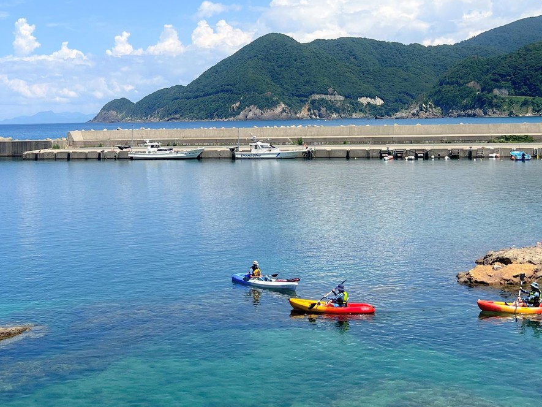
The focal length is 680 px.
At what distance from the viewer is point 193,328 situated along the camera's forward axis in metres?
30.9

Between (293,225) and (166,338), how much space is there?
89.1 feet

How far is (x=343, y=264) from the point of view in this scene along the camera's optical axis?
42.3 metres

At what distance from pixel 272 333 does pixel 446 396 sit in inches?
364

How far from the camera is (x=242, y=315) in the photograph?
3325 cm

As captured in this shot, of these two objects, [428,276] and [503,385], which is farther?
[428,276]

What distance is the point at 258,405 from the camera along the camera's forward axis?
23.1 metres

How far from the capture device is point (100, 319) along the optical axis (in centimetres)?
3173

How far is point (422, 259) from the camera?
43.6 metres

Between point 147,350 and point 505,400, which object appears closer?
point 505,400

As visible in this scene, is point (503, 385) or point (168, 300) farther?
point (168, 300)

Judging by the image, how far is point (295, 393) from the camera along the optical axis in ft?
79.0

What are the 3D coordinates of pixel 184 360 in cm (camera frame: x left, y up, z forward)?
(346, -630, 2696)

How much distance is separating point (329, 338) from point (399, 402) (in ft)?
23.5

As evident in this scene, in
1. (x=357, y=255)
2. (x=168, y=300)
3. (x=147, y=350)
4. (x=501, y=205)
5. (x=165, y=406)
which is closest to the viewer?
(x=165, y=406)

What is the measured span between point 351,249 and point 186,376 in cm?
2293

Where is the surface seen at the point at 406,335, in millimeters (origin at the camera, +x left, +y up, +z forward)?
(-5867, -5766, 30081)

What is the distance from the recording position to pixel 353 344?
2933 cm

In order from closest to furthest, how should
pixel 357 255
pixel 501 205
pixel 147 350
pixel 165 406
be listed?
pixel 165 406, pixel 147 350, pixel 357 255, pixel 501 205

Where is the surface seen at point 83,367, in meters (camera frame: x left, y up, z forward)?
(7.27, -6.37, 25.83)

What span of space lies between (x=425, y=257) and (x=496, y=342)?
48.7 ft

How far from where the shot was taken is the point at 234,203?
68995 mm

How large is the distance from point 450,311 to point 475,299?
2825mm
